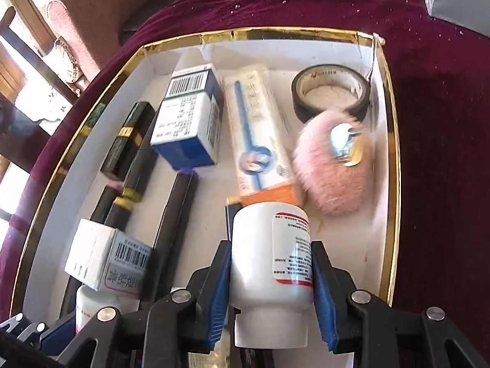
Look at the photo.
what's the real distance the white bottle at [272, 256] to the tape roll at [320, 88]
Answer in a sentence.

The tape roll at [320, 88] lies at a distance from the white bottle at [272, 256] of about 143mm.

What does the white bottle at [272, 256] measure across? Answer in a sentence.

The span of the white bottle at [272, 256] from edge to edge is 32mm.

Which of the tape roll and the small barcoded carton at [104, 260] is at the front, depth-wise? Answer in a sentence.

For the tape roll versus the small barcoded carton at [104, 260], closer to the camera is the small barcoded carton.

From the camera, how far is the white bottle at [272, 256]? Use a full sentence.

The distance between the camera and the white bottle at [272, 256] comes out to 95mm.

